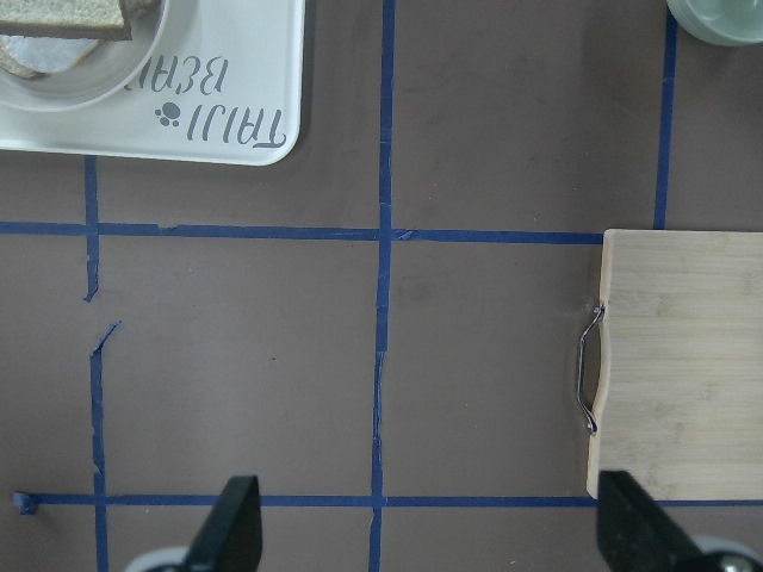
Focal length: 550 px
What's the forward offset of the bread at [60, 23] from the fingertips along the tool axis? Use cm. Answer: About 25 cm.
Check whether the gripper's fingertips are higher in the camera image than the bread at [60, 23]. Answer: No.
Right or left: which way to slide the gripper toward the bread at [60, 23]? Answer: Easy: left.
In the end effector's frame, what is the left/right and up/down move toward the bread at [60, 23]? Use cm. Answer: Move 24 cm left and 22 cm up.
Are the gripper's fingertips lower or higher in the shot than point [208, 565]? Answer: In the shot, the gripper's fingertips appear higher than point [208, 565].
